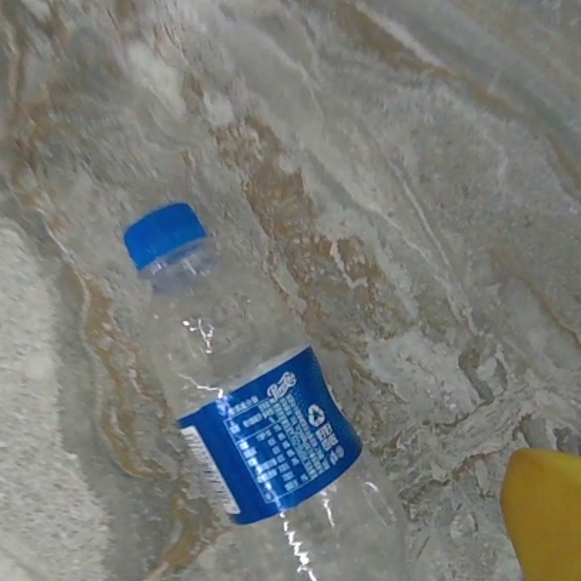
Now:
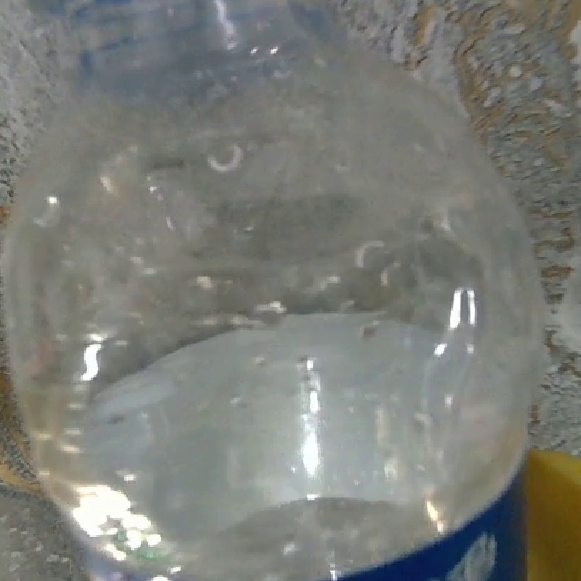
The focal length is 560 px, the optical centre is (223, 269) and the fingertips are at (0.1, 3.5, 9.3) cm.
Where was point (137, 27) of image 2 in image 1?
[168, 275]
